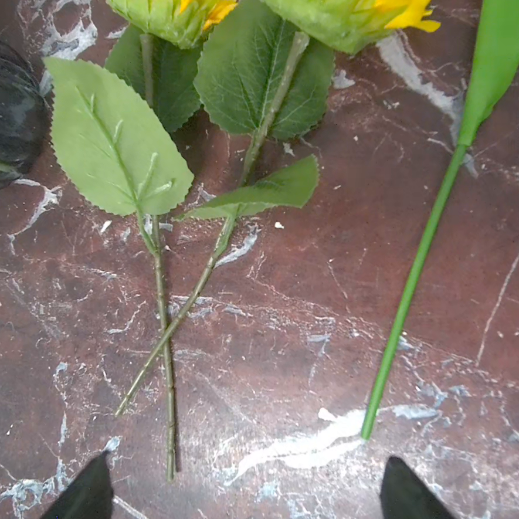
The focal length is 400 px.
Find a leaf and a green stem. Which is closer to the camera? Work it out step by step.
Leaf: pixel (121, 160), depth ≈ 22.3 cm
Green stem: pixel (461, 148), depth ≈ 18.6 cm
Depths: 18.6 < 22.3
Closer to the camera: green stem
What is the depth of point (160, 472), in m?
0.258
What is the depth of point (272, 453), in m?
0.229
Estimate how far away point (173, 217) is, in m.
0.253
